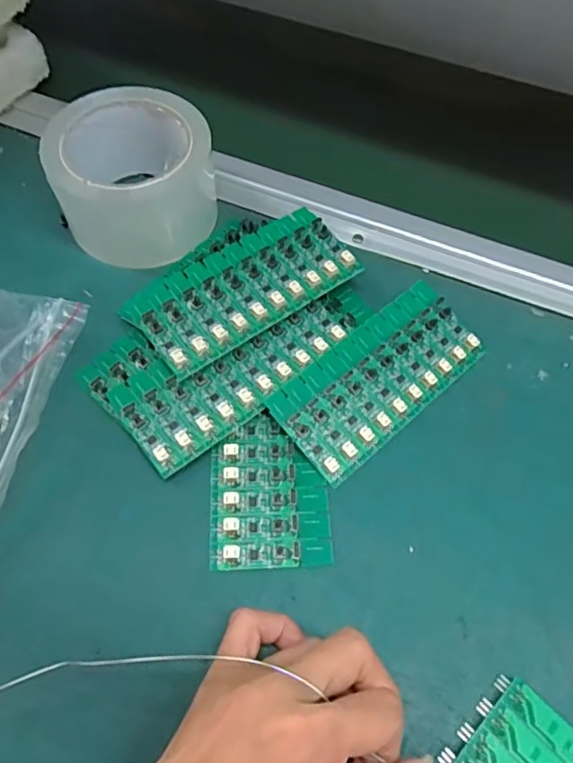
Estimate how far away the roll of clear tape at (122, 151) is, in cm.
37.7
